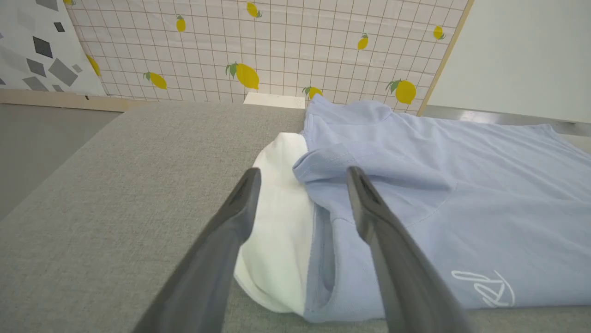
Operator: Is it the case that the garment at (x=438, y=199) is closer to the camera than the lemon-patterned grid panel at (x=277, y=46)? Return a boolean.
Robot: true
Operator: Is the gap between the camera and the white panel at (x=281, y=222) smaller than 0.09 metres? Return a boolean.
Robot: false
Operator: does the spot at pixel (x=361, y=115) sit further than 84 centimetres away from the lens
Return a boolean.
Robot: false
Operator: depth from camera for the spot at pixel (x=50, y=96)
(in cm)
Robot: 91 centimetres
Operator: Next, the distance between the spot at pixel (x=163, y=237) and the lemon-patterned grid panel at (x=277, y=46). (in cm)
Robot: 73 centimetres
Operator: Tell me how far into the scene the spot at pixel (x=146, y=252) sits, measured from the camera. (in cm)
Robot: 17 centimetres
